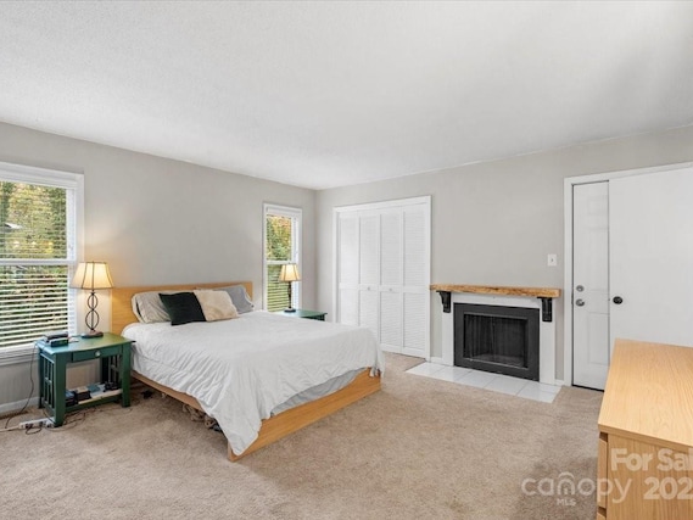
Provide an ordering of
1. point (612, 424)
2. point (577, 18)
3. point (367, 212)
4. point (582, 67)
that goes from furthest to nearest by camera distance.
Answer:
point (367, 212), point (582, 67), point (577, 18), point (612, 424)

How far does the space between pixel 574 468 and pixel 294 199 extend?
4504mm

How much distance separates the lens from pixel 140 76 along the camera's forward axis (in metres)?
2.33

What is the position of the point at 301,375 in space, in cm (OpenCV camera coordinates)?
(-33, 84, 274)

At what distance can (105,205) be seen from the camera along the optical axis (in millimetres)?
3667

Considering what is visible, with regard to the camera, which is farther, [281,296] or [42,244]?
[281,296]

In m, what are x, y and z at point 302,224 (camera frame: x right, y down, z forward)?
(-0.66, -0.53, 5.73)

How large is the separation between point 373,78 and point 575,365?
3.32 metres

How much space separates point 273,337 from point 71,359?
153cm

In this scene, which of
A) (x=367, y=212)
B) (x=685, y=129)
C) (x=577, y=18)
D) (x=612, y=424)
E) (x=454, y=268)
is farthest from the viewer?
(x=367, y=212)

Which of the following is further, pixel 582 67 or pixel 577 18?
pixel 582 67

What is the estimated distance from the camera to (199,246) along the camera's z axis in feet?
14.6

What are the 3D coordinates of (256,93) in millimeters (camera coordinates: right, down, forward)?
(-612, -1131, 2569)

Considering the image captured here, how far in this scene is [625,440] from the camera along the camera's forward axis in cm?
106

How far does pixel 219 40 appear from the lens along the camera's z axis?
1.96 meters

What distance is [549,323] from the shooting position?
3857mm

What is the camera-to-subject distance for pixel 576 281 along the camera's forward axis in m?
3.69

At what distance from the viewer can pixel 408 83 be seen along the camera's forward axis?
7.90ft

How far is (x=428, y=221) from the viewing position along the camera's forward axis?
474 centimetres

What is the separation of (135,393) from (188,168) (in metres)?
2.45

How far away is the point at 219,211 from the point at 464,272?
120 inches

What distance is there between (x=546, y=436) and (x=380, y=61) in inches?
107

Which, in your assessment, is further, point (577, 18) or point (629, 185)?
point (629, 185)
